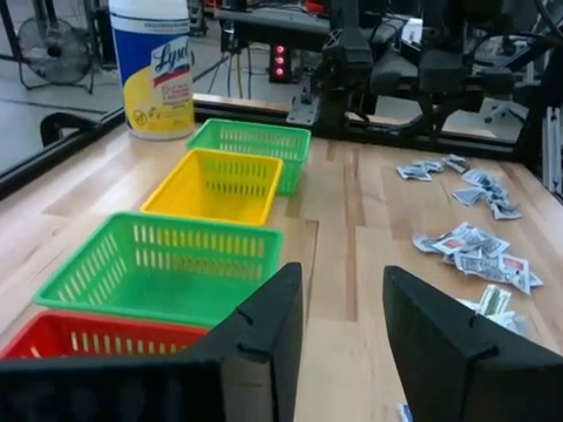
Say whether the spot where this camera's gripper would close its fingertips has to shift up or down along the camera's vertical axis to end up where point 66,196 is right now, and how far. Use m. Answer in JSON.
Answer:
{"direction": "up", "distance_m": 0.037}

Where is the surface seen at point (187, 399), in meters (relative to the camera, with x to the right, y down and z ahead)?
(-0.009, 0.018, 0.037)

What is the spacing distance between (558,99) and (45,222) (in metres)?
0.770

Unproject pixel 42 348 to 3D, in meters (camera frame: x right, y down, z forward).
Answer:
(-0.145, 0.084, 0.241)

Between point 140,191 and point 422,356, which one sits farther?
point 140,191

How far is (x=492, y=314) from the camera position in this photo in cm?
31.9

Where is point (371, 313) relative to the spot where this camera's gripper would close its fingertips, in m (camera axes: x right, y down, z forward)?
(0.062, 0.072, 0.226)

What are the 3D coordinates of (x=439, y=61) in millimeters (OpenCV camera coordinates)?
(190, -181, 444)

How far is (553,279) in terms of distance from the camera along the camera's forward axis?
1.264 feet

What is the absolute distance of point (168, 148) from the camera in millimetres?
609

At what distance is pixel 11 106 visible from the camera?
3.223 metres

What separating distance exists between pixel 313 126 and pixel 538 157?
0.411 metres

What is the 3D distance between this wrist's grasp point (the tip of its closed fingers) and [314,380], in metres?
0.197

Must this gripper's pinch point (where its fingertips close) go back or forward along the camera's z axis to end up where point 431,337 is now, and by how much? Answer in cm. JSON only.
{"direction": "back", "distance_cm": 3.6}

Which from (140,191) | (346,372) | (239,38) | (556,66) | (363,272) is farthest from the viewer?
(239,38)

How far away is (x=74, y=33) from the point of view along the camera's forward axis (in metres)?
3.650

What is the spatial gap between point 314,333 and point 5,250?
12.05 inches

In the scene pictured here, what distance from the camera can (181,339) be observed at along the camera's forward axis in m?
0.240

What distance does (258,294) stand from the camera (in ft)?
0.278

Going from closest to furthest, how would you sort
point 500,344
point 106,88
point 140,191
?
point 500,344
point 140,191
point 106,88

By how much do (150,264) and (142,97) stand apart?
0.333 m

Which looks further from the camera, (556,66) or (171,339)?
(556,66)

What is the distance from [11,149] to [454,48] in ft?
9.458

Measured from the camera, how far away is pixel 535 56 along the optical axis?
0.574 metres

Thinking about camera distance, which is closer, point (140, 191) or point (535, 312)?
point (535, 312)

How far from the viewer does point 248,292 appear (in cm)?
34.6

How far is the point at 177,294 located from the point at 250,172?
18.9cm
